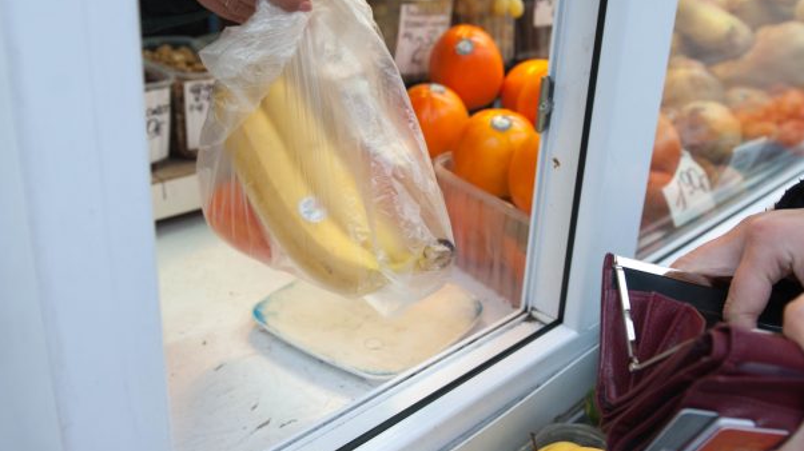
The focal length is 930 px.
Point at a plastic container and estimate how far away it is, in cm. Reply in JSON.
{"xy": [485, 234], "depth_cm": 91.2}
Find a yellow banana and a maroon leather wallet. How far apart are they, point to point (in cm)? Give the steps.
Yellow banana: pixel (298, 211), depth ≈ 69.9 cm
Maroon leather wallet: pixel (688, 372), depth ≈ 44.2 cm
Difference across the image ≈ 23.1 cm
Depth difference = 69.9 - 44.2 = 25.7 cm
Total distance = √(difference across the image² + depth difference²) = √(23.1² + 25.7²) = 34.6 cm
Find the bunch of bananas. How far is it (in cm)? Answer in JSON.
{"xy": [326, 199], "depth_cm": 70.5}
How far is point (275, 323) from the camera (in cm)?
79.3
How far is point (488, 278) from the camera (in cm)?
91.8
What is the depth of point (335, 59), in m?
0.693
